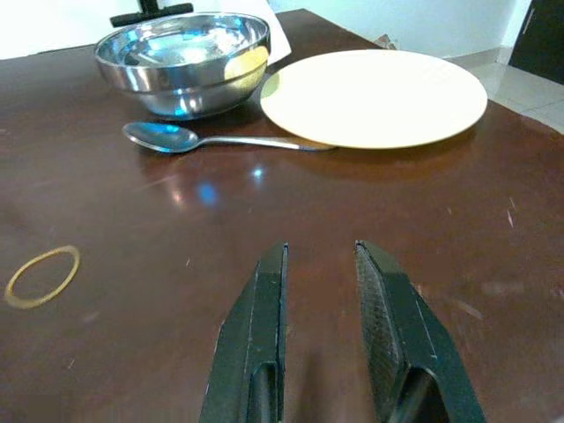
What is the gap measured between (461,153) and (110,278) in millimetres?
274

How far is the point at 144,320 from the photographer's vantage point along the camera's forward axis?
0.196 m

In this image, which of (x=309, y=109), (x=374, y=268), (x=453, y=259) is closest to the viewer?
(x=374, y=268)

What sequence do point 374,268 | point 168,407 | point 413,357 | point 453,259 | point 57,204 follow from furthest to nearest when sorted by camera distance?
point 57,204, point 453,259, point 168,407, point 374,268, point 413,357

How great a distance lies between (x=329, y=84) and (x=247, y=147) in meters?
0.142

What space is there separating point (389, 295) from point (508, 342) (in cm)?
13.2

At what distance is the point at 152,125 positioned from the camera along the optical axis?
1.117 ft

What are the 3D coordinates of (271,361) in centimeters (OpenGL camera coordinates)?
(-0.2, -2.8, -6.6)

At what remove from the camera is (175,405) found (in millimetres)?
161

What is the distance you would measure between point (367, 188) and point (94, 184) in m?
0.221

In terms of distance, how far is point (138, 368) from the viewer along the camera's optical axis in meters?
0.175

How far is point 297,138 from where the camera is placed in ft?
1.057

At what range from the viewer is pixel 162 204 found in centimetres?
27.2

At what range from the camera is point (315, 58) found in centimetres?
43.4

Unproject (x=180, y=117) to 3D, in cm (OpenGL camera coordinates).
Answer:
(-9.9, 8.7, -34.8)

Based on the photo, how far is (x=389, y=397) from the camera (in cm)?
7.1

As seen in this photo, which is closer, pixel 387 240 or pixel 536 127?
pixel 387 240

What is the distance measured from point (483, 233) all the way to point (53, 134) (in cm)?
40.5

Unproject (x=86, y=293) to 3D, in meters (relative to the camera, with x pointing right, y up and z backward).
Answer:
(-0.116, -0.051, -0.212)

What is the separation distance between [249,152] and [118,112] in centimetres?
18.5

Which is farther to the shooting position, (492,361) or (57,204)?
(57,204)

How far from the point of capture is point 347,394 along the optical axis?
158 millimetres
